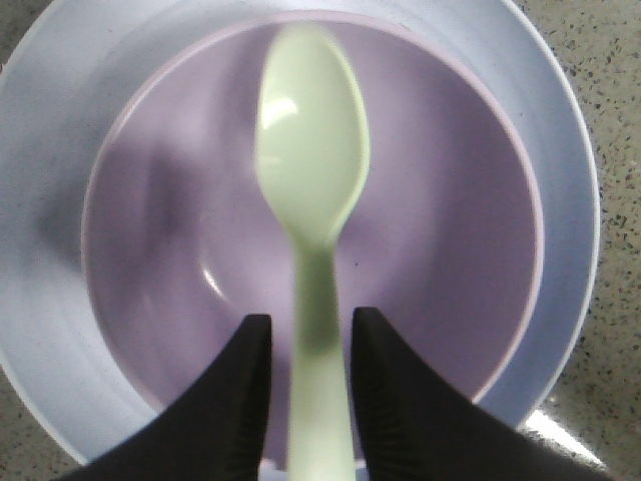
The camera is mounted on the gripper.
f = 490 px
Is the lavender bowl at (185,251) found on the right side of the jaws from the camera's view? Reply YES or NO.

NO

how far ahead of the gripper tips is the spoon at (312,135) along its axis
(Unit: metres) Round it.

0.05 metres

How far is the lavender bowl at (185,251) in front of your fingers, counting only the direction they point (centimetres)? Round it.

7 centimetres

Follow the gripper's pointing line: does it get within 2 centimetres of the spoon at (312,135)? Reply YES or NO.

NO

